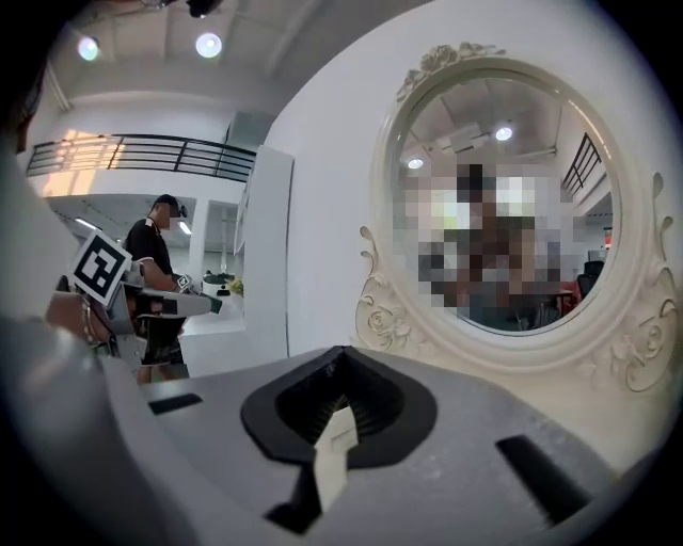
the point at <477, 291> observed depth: 23.2 cm
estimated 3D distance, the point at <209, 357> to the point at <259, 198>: 92.5 cm
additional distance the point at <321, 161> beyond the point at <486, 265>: 47.3 cm
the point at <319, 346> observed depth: 64.1 cm
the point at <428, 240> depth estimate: 31.0 cm
